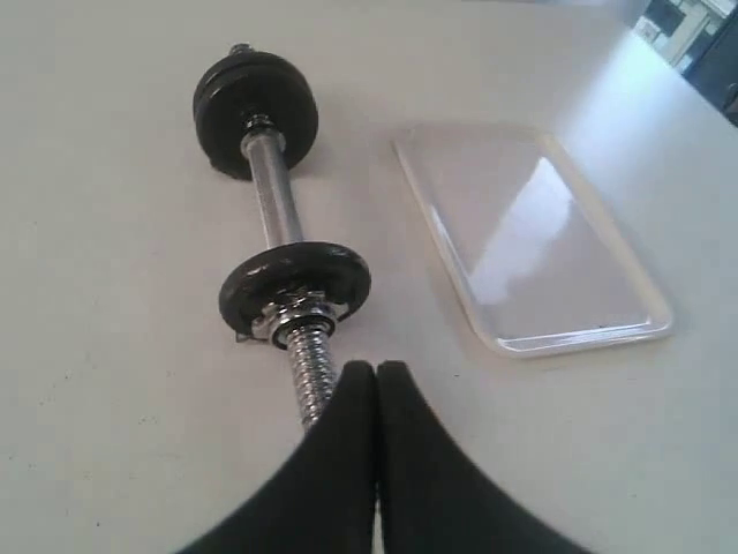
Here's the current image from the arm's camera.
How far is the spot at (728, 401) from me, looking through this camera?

Its depth is about 44.1 centimeters.

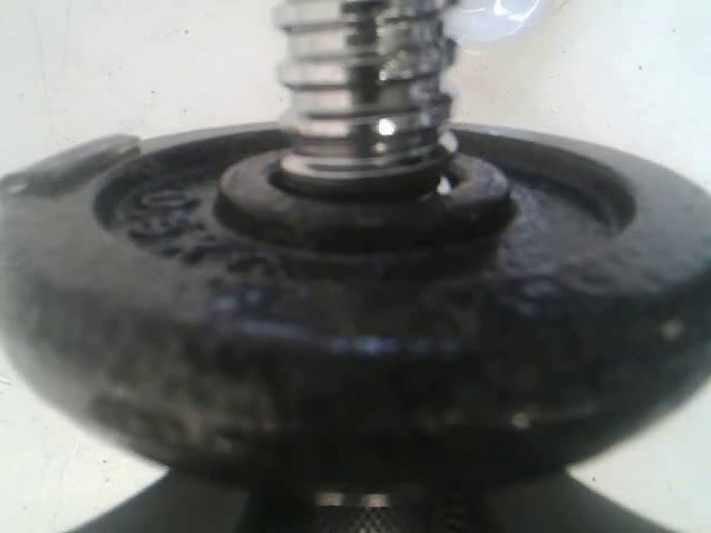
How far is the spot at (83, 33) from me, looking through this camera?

Its depth is about 17.5 centimeters.

